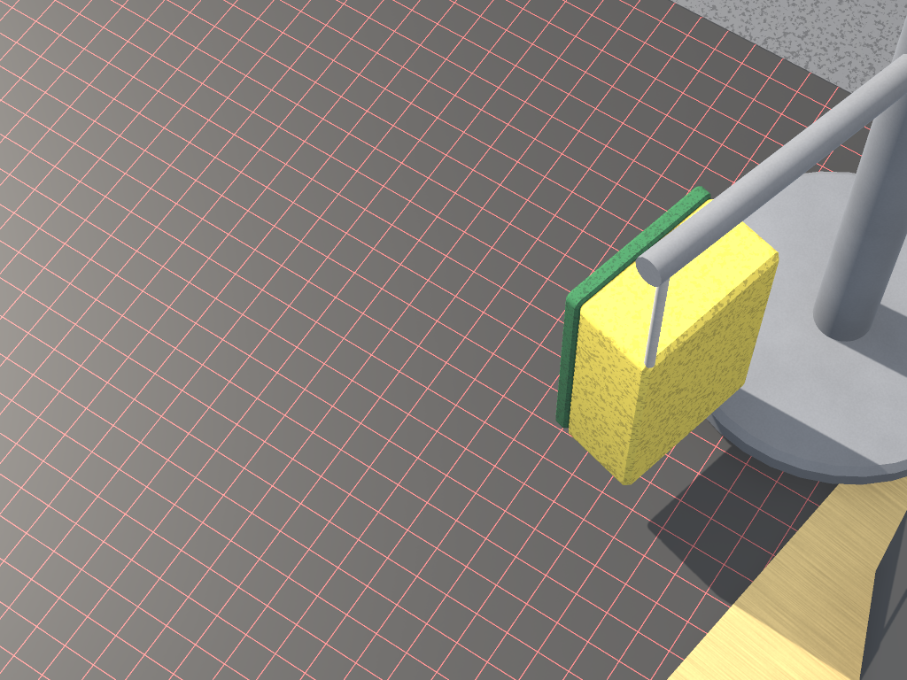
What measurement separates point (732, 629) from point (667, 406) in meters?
0.109

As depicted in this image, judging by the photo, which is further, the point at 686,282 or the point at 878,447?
the point at 878,447

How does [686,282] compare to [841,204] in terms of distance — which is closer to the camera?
[686,282]

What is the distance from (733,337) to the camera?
689 millimetres

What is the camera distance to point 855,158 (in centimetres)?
84.4

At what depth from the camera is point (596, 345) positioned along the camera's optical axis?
2.166 ft

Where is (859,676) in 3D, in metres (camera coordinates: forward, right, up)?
(0.739, 0.153, -0.127)

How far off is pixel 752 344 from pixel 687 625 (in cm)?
11.5

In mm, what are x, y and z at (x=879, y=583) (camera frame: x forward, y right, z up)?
(739, 160, -91)

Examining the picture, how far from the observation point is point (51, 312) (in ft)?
2.676

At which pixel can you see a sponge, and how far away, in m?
(689, 351), 0.660 m

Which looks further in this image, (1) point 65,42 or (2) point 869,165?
(1) point 65,42

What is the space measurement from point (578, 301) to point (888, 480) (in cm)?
18.7

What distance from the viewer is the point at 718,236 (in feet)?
1.916

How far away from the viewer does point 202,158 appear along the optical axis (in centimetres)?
84.9

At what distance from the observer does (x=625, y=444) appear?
698 millimetres

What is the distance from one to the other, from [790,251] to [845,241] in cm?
7.8

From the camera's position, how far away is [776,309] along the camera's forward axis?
794mm
